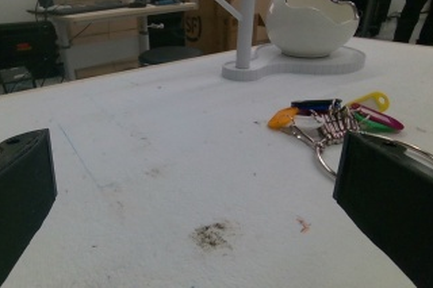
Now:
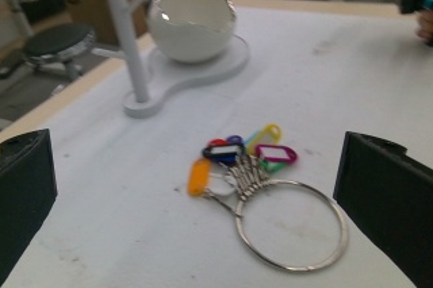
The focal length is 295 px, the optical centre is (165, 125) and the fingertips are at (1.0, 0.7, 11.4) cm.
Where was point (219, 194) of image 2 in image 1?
[302, 127]
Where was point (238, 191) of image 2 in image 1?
[324, 131]
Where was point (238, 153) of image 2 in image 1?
[333, 103]
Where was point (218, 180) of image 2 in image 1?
[304, 120]
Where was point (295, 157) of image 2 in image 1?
[402, 128]
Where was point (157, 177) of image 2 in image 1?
[239, 113]
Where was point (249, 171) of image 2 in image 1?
[342, 120]
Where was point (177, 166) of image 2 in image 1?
[262, 110]
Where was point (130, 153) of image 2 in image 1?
[218, 96]
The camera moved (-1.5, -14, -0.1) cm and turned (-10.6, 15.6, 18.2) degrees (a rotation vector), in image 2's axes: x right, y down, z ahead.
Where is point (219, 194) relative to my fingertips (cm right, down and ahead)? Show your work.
Same point in image 1: (302, 127)
Lens distortion: small
Without the rotation = (302, 127) rotated by (10.6, -15.6, -18.2) degrees = (203, 46)
Disparity in y = 46 - 194 = -148 px
Pixels from centre = 46 - 125 = -79 px
Depth = (focal length * move down - pixels from centre * move ahead) / disparity = (295 * (-14) - (-79) * (-0.1)) / (-148) = (-4130 - 7.9) / (-148) = -4137.9 / (-148) = 28.0 cm
Right of the camera = (x - centre x) * depth / focal length = (219 - 165) * 28.0 / 295 = 5.1 cm
Down from the camera = (y - centre y) * depth / focal length = (194 - 125) * 28.0 / 295 = 6.5 cm
From the fingertips = (right, down, depth) - fingertips = (5.1, 6.5, 28.0) - (1.0, 0.7, 11.4) = (4.1, 5.8, 16.6) cm
Between the fingers? no
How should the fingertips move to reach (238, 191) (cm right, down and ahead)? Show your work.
Same point in image 1: (324, 131)
Lens distortion: small
Without the rotation = (324, 131) rotated by (10.6, -15.6, -18.2) degrees = (222, 44)
Disparity in y = 44 - 191 = -147 px
Pixels from centre = 44 - 125 = -81 px
Depth = (focal length * move down - pixels from centre * move ahead) / disparity = (295 * (-14) - (-81) * (-0.1)) / (-147) = (-4130 - 8.1) / (-147) = -4138.1 / (-147) = 28.2 cm
Right of the camera = (x - centre x) * depth / focal length = (238 - 165) * 28.2 / 295 = 7.0 cm
Down from the camera = (y - centre y) * depth / focal length = (191 - 125) * 28.2 / 295 = 6.3 cm
From the fingertips = (right, down, depth) - fingertips = (7.0, 6.3, 28.2) - (1.0, 0.7, 11.4) = (6.0, 5.6, 16.8) cm
Between the fingers? no
